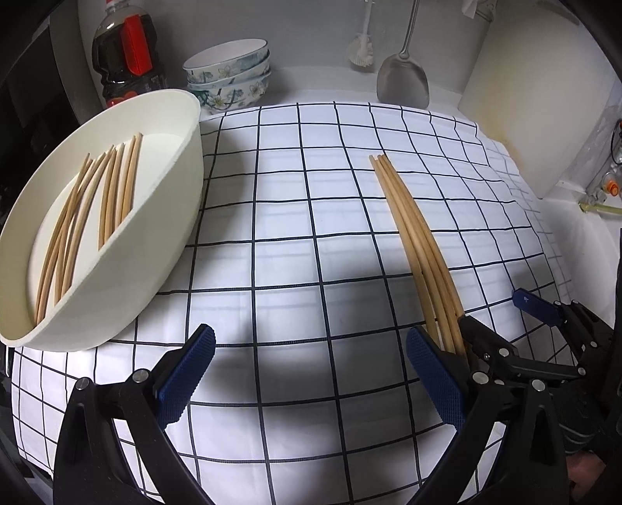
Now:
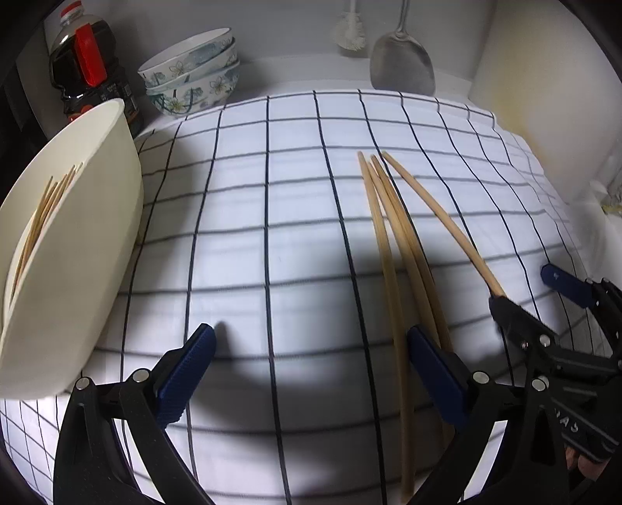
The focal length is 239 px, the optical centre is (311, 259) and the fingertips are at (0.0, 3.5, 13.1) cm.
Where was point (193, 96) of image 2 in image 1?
[234, 96]
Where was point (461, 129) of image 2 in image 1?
[448, 137]
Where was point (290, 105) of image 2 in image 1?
[316, 112]
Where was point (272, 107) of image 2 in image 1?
[301, 112]
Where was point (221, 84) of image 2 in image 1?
[257, 88]
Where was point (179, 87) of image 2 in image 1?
[224, 87]
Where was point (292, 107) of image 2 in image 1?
[317, 114]
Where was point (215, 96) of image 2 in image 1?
[251, 98]
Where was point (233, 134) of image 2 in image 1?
[271, 131]
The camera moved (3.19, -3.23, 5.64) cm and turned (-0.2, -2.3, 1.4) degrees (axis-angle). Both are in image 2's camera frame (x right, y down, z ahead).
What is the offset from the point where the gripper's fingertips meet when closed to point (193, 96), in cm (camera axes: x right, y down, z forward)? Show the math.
Match in image 1: (234, 96)
Lens distortion: too large to triangulate
Depth ≈ 18.4 cm
Right of the camera ≈ -12.4 cm
Down from the camera ≈ -17.1 cm
Offset = (right, down, depth) - fingertips = (-12.4, -17.1, 18.4) - (0.0, 3.5, 13.1) = (-12.4, -20.6, 5.3) cm
Between the fingers? no
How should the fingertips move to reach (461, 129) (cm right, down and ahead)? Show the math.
Match in image 1: (448, 137)
Lens distortion: too large to triangulate
Depth ≈ 20.4 cm
Right of the camera ≈ 17.2 cm
Down from the camera ≈ -15.0 cm
Offset = (right, down, depth) - fingertips = (17.2, -15.0, 20.4) - (0.0, 3.5, 13.1) = (17.2, -18.5, 7.3) cm
Between the fingers? no
